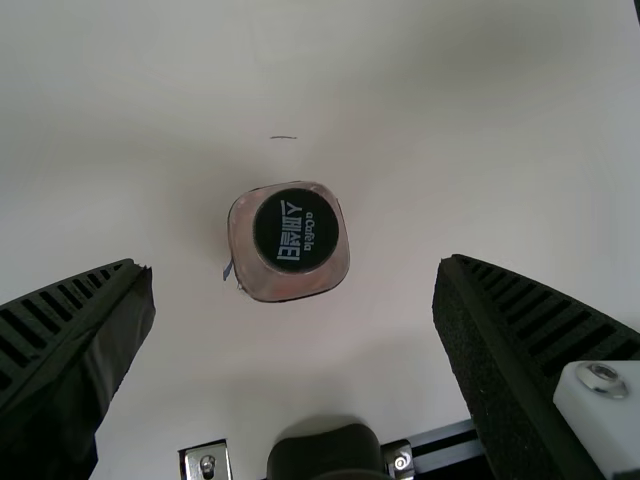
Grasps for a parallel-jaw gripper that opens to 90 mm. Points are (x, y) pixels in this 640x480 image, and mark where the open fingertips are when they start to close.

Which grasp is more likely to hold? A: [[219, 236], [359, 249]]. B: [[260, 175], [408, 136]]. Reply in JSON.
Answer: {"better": "A", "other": "slips"}

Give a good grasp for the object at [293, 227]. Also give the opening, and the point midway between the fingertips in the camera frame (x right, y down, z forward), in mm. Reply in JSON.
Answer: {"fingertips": [[206, 250], [364, 240]], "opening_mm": 79, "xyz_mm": [-16, 6, 196]}

